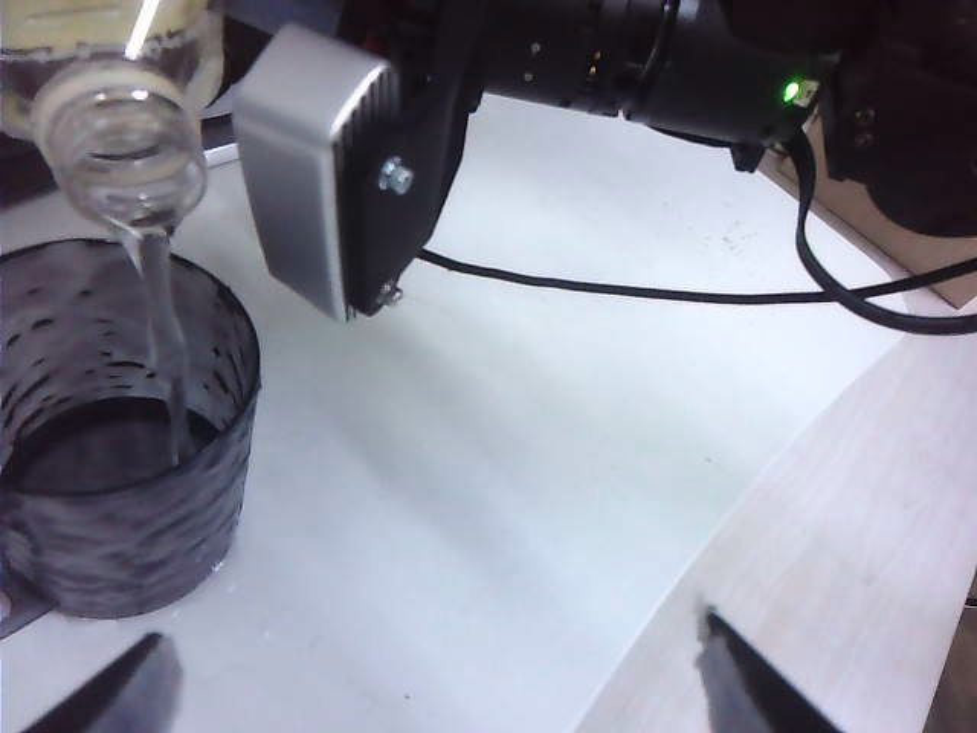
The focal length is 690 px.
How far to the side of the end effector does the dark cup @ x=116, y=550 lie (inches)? Something like 3.7 inches left.
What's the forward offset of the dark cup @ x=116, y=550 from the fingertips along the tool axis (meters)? About 0.073 meters, forward only.
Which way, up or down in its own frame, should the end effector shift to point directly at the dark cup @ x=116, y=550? It's down.
